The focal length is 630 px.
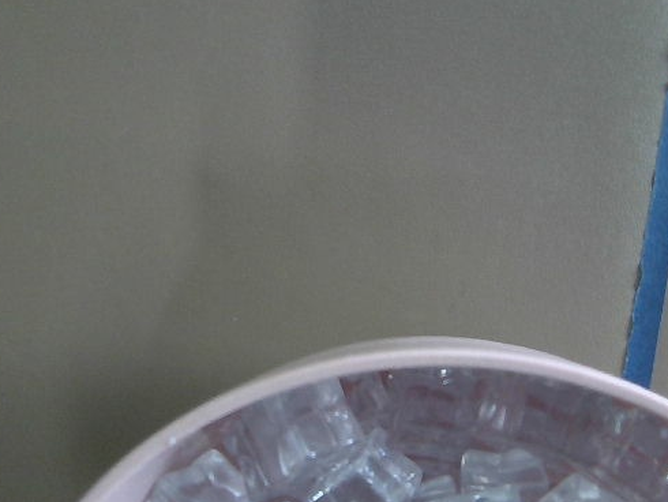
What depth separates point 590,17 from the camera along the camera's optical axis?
0.674 feet

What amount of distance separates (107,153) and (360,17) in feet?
0.332

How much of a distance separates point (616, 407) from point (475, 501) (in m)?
0.047

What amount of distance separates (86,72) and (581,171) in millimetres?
175

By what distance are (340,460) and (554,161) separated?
121 mm

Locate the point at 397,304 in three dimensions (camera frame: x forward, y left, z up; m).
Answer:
(0.224, -0.023, -0.019)

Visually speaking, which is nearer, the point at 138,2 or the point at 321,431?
the point at 321,431

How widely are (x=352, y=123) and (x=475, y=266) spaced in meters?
0.066

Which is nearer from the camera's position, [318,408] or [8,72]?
[318,408]

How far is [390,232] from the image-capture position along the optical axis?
221 millimetres

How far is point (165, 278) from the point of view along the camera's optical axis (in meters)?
0.231

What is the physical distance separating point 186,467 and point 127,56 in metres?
0.139

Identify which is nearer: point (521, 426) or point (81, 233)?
point (521, 426)

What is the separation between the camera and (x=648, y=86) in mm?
207

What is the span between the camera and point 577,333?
22.0cm

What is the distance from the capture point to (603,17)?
0.673 feet

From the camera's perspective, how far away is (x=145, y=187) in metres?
0.227

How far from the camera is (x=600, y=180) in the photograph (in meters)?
0.212

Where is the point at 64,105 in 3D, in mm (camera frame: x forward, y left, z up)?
(226, 95, 52)

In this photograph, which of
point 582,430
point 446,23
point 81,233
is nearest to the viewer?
point 582,430

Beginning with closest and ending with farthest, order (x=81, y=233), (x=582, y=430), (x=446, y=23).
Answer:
1. (x=582, y=430)
2. (x=446, y=23)
3. (x=81, y=233)

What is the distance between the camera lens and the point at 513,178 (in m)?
0.215

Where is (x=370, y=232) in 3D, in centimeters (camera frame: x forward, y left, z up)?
(22.2, -1.3, 0.6)
